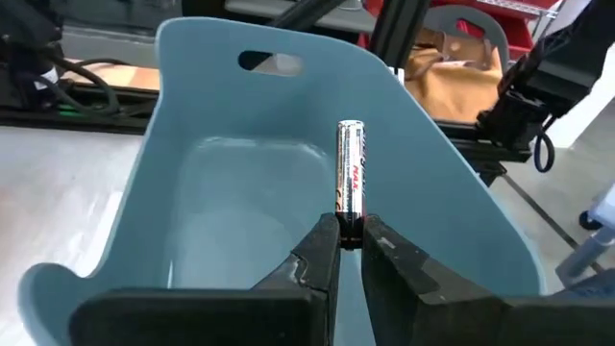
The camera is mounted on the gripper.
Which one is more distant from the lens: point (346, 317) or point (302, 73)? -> Point (302, 73).
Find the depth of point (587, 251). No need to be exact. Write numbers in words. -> One hundred nineteen centimetres.
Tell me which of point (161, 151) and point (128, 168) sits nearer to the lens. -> Point (161, 151).
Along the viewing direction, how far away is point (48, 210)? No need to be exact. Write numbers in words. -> Twenty-three centimetres.
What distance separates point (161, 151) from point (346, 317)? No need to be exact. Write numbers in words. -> Seventeen centimetres.
